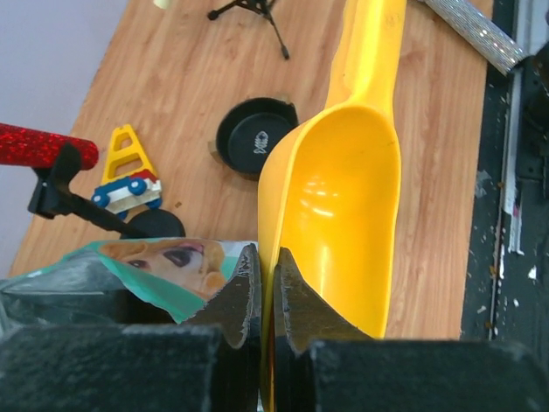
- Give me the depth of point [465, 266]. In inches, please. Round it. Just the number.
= 19
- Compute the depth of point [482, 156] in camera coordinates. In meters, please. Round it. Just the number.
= 0.54
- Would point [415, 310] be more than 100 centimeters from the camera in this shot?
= Nope
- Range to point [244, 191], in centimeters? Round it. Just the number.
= 59
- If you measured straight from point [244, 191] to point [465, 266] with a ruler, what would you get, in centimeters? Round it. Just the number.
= 33
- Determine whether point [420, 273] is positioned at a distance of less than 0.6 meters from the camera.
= Yep
